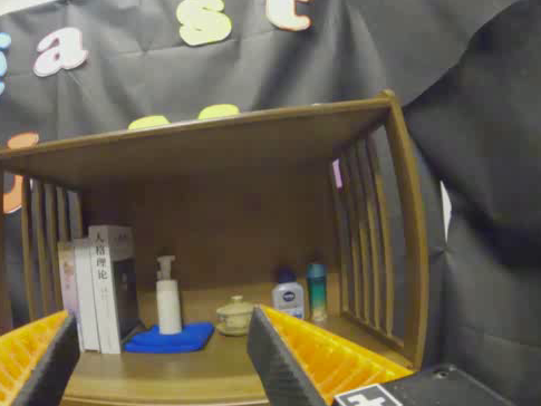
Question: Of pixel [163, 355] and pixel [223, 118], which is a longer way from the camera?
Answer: Pixel [163, 355]

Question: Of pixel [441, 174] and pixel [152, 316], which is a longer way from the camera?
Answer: Pixel [441, 174]

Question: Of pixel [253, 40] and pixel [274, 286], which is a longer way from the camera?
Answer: Pixel [253, 40]

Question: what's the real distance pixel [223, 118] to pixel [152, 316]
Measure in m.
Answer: 0.521 m

